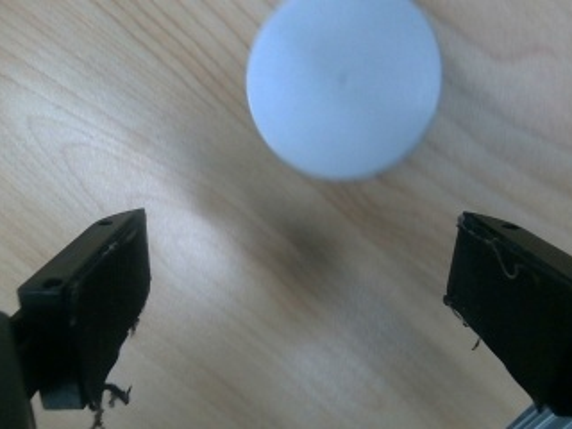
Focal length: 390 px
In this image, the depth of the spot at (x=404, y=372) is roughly 6 in.
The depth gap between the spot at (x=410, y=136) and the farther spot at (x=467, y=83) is 2 in.
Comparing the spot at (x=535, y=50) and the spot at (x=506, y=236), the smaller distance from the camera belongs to the spot at (x=506, y=236).
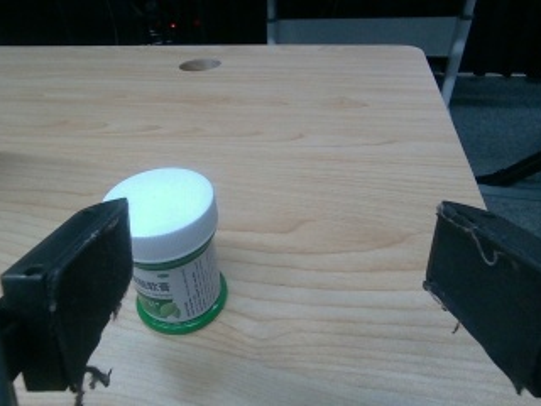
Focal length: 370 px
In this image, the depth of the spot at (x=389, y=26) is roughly 58 in.
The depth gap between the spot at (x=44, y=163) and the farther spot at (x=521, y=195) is 41 in.
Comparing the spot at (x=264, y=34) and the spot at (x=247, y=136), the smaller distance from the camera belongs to the spot at (x=247, y=136).
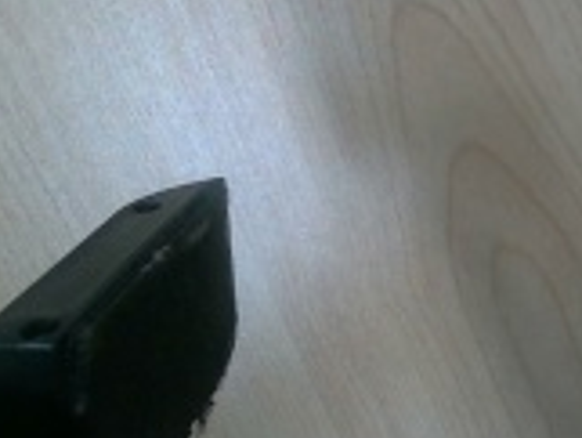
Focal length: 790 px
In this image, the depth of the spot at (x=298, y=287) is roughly 6 in.
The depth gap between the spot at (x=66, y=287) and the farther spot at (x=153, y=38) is 3 in.
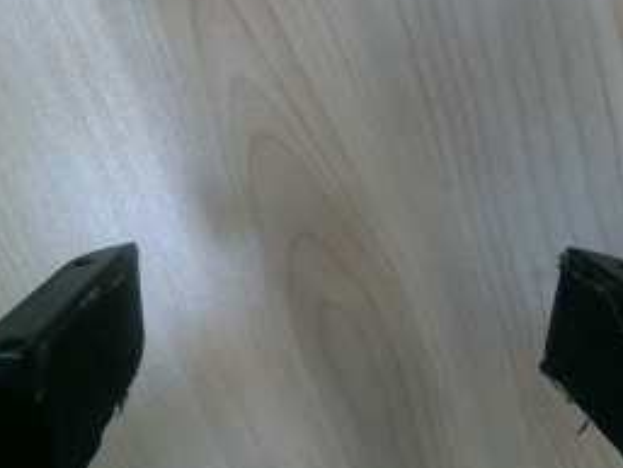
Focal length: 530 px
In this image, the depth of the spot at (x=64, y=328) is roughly 3 in.
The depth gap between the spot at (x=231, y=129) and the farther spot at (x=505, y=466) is 1 in.
